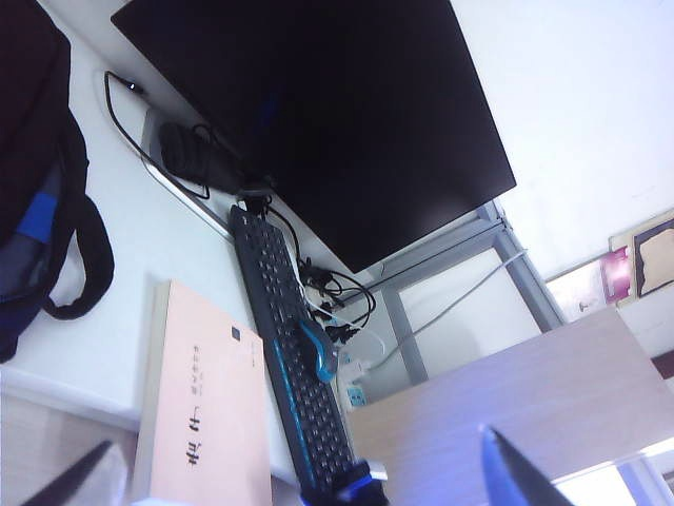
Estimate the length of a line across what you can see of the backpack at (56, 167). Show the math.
Physical size ~ 22.7 cm
Edge pixels: (56, 28), (56, 317)
Size in pixels = 317 - 28 = 289 px
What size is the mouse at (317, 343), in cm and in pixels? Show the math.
Physical size ~ 8.6 cm
Edge pixels: (314, 321), (325, 382)
Size in pixels = sqrt((325 - 314)**2 + (382 - 321)**2) = 62 px
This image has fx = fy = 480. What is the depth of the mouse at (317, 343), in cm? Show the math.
Depth = focal length * physical size / size in pixels = 480 * 8.6 / 62 = 66.6 cm
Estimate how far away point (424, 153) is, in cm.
70.5
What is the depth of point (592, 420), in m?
0.667
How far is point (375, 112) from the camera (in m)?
0.640
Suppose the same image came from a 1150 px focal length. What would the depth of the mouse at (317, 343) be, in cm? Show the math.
Depth = focal length * physical size / size in pixels = 1150 * 8.6 / 62 = 159.5 cm
